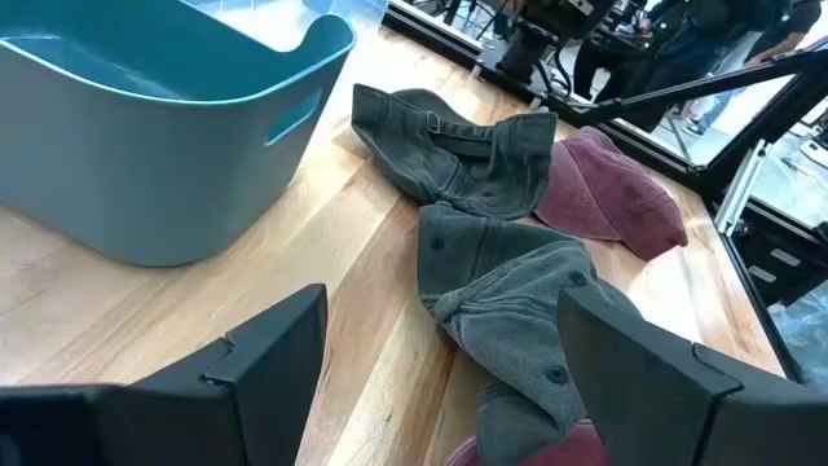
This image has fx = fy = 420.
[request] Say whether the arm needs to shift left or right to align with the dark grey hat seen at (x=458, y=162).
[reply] Confirmed: right.
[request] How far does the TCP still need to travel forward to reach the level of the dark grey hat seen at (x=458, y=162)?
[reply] About 33.9 cm, forward only.
